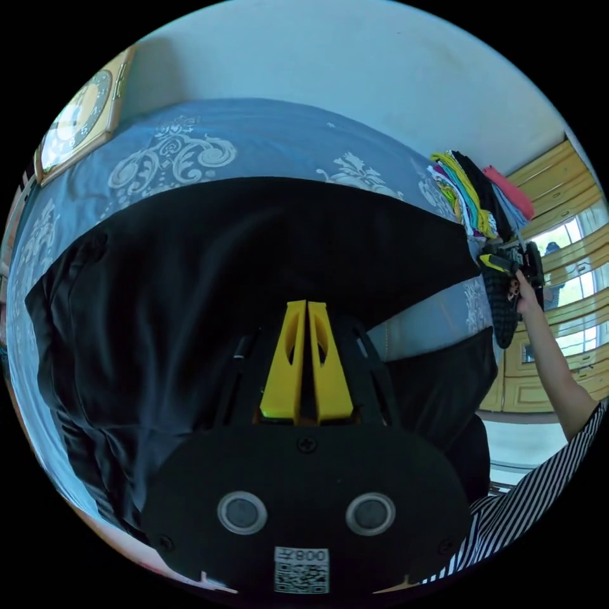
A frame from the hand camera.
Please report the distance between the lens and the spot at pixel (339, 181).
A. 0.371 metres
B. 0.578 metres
A
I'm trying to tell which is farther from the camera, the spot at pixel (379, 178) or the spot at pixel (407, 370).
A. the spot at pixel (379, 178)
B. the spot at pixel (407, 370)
A
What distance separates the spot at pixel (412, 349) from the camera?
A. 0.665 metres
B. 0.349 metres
B
